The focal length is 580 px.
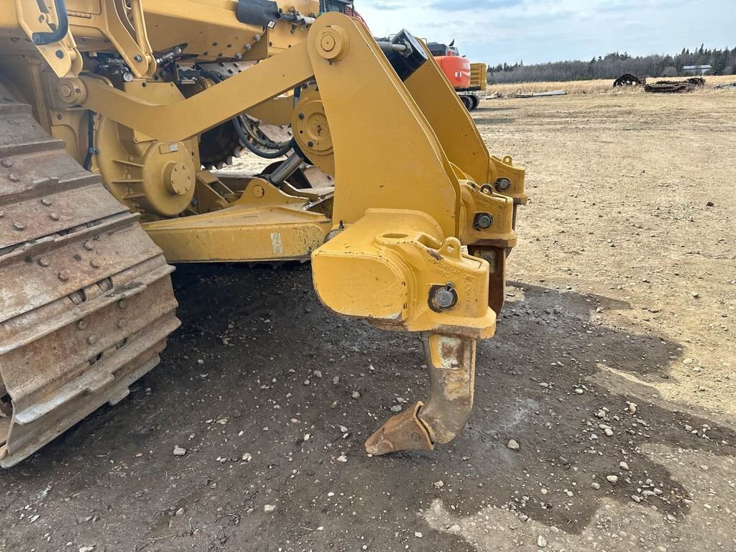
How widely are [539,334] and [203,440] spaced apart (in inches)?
87.2

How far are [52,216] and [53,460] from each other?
1.07 metres

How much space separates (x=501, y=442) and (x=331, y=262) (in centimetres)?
122

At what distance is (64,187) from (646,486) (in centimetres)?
277

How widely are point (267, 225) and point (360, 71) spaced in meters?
0.85

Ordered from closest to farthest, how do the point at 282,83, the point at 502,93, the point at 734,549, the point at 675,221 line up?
the point at 734,549, the point at 282,83, the point at 675,221, the point at 502,93

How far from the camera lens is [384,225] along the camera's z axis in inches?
94.4

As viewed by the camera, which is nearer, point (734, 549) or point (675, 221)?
point (734, 549)

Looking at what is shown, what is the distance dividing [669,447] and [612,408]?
351 mm

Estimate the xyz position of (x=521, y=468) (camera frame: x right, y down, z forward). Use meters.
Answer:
(0.65, 0.82, 2.47)

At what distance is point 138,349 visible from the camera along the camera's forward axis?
2496 mm

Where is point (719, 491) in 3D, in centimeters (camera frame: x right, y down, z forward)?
(142, 87, 234)

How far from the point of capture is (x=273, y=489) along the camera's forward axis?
93.0 inches

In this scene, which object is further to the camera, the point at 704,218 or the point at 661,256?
the point at 704,218

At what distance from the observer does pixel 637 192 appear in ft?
25.9

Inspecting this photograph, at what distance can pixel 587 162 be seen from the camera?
33.9 ft

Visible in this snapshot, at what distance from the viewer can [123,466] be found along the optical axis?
2496 mm

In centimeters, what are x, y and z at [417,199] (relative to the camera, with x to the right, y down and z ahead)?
(21, -33, 249)

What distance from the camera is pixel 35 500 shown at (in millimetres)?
2312

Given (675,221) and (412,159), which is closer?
(412,159)

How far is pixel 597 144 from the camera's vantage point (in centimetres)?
1252

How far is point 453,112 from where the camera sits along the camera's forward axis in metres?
3.60

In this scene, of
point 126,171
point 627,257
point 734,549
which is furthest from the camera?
point 627,257
